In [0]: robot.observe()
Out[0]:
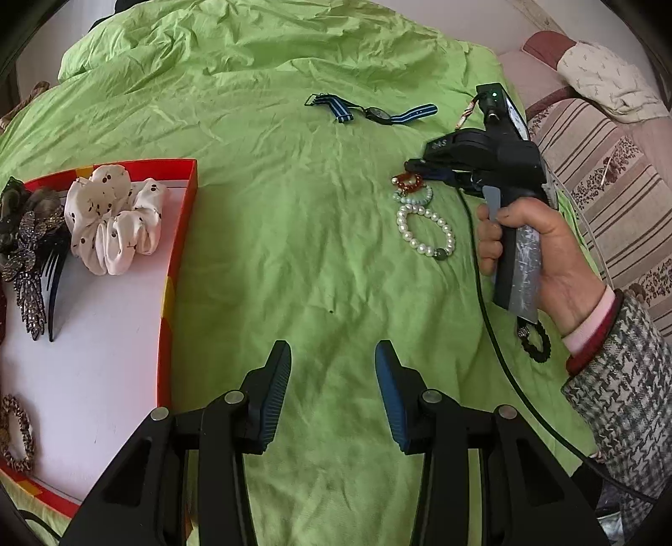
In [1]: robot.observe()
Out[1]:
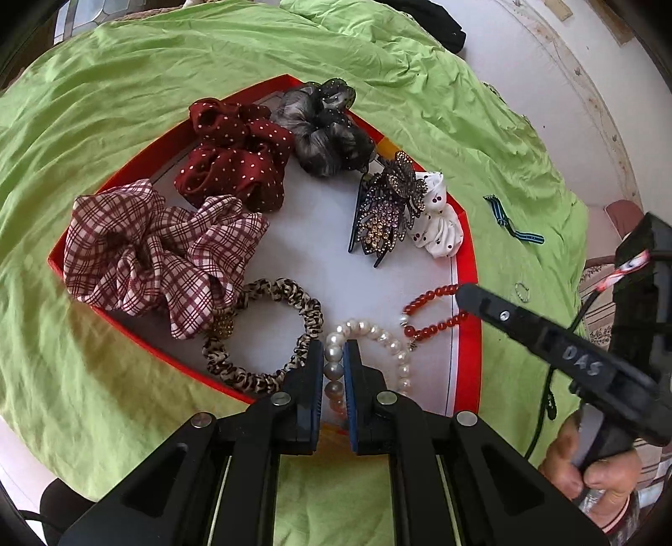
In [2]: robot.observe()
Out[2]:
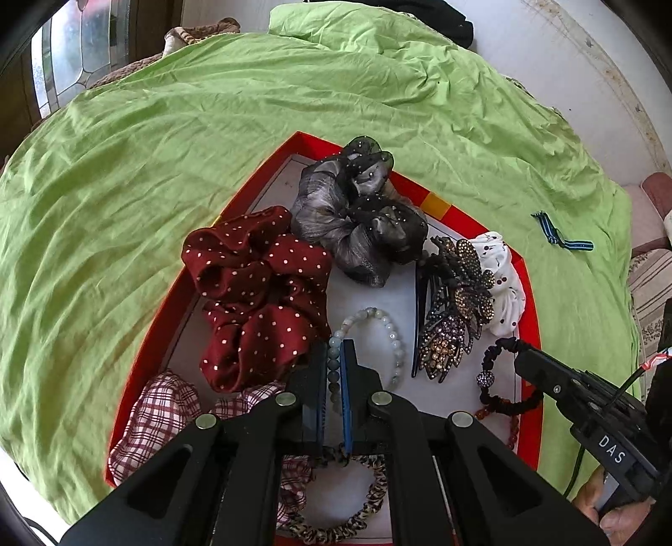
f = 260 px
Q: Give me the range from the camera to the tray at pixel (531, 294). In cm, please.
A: 20.1
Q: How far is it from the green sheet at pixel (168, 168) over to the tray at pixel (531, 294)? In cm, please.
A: 34.6
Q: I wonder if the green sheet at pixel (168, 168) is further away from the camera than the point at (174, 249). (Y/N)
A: Y
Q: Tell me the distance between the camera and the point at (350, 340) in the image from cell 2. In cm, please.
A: 11.7
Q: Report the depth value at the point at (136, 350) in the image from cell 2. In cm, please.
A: 10.5
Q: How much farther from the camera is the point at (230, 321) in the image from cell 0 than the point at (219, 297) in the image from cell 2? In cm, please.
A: 5.2
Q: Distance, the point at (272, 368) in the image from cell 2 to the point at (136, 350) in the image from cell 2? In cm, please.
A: 7.9
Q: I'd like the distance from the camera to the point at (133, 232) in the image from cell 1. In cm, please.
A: 7.4
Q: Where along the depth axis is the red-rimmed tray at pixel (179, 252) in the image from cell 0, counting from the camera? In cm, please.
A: 15.0
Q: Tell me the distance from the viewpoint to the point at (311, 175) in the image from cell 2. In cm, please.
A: 14.8
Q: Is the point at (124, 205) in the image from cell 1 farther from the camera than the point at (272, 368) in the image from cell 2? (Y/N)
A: N
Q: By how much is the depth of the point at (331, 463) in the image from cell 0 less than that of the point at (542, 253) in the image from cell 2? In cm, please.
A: 17.7
